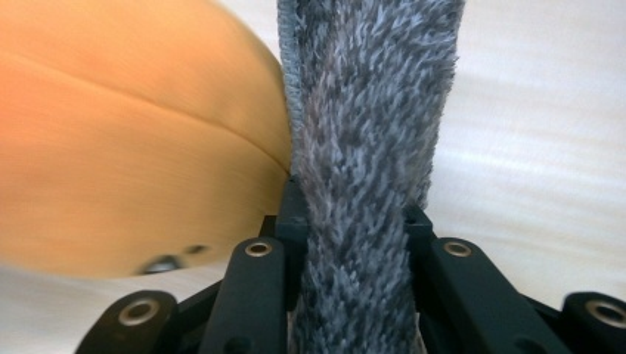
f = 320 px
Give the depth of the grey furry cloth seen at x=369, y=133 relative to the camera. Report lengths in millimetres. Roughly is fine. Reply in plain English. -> The camera is 73 millimeters from the grey furry cloth seen at x=369, y=133.
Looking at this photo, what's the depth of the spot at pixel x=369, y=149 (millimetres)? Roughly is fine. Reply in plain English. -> Looks like 73 millimeters.
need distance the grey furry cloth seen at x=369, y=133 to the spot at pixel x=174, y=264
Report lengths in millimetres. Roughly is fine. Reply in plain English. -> I'd say 69 millimeters.
